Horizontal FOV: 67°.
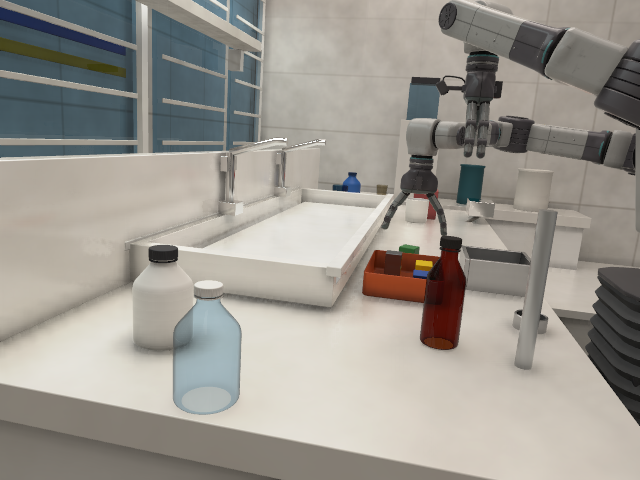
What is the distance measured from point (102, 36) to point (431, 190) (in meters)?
1.031

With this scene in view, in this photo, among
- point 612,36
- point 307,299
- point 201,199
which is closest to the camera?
point 307,299

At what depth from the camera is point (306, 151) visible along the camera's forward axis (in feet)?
7.414

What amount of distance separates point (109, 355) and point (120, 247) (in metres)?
0.317

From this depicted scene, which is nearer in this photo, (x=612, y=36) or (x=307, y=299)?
(x=307, y=299)

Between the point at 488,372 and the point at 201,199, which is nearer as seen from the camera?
the point at 488,372

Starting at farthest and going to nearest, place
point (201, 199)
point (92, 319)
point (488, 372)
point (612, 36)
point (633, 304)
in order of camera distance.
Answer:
point (612, 36) > point (201, 199) > point (633, 304) > point (92, 319) > point (488, 372)

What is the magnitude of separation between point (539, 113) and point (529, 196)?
478 mm

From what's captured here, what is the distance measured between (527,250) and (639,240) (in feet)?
2.156

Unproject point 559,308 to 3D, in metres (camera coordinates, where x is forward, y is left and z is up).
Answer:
(1.762, -0.865, -0.248)

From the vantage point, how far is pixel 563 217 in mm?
2311

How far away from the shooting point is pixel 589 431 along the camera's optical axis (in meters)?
0.556

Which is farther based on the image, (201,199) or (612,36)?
(612,36)

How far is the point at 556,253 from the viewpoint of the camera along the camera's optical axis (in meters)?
2.367

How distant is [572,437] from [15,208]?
765 millimetres

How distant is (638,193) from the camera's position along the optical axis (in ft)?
3.887

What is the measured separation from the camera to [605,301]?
3.697 feet

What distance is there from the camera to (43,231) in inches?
28.91

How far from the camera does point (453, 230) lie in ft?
5.979

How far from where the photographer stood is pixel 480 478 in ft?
1.534

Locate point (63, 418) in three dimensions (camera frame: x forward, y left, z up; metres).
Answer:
(0.565, 0.297, -0.207)

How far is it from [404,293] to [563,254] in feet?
5.657

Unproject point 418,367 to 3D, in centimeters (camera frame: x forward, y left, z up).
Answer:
(68.7, -13.9, -18.0)
